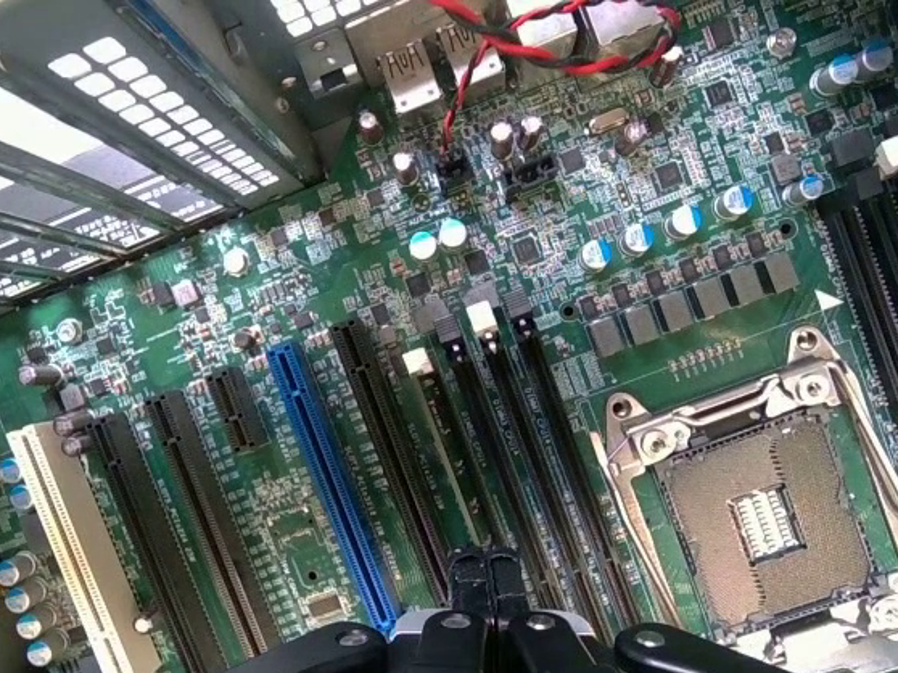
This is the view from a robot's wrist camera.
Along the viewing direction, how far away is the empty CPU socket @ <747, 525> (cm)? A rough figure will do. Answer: 19 centimetres
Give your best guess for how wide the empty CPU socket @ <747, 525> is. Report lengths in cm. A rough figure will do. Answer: 5 centimetres
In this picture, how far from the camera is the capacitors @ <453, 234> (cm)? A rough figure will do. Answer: 18 centimetres
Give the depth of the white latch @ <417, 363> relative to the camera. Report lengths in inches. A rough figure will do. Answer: 7 inches
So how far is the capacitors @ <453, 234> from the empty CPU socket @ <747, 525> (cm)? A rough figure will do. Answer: 12 centimetres
